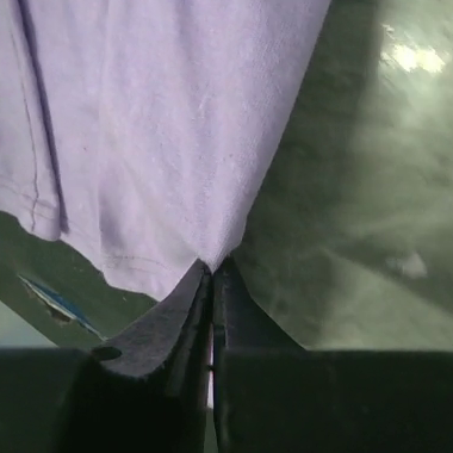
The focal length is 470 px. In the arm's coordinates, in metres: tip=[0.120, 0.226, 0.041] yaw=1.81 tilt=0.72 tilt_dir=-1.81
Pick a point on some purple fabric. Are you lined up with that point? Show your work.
Purple fabric: at (125, 62)
Spot straight below the gripper: (274, 222)
Offset right in the picture ≈ -0.058 m
Offset up in the picture ≈ 0.051 m
Picture right, in the arm's axes = (cos(yaw), sin(yaw)) = (cos(1.81), sin(1.81)) = (-0.237, 0.972)
Picture up, in the arm's axes = (-sin(yaw), cos(yaw)) = (-0.972, -0.237)
Move = offset right × picture right + offset up × picture up = -0.058 × (-0.237, 0.972) + 0.051 × (-0.972, -0.237) = (-0.036, -0.068) m
New position = tip + move = (0.120, 0.226) + (-0.036, -0.068) = (0.084, 0.158) m
Distance to move = √((-0.036)² + (-0.068)²) = 0.077 m
Lined up (within 0.02 m)? 0.077 ≥ 0.02, so no
